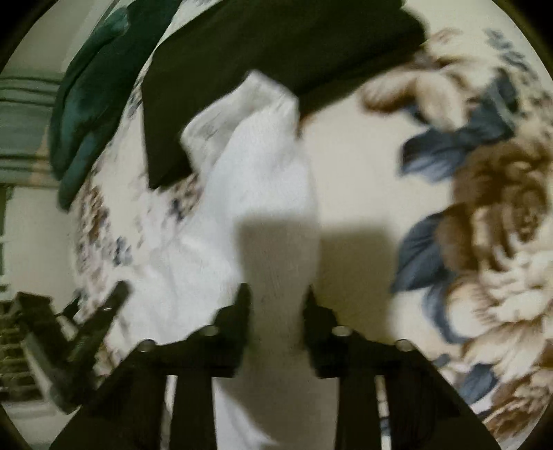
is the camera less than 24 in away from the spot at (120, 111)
Yes.

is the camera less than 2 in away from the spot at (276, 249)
No.

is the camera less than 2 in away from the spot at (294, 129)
No.

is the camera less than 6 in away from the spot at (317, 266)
Yes.

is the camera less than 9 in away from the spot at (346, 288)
Yes.

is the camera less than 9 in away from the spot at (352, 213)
Yes.

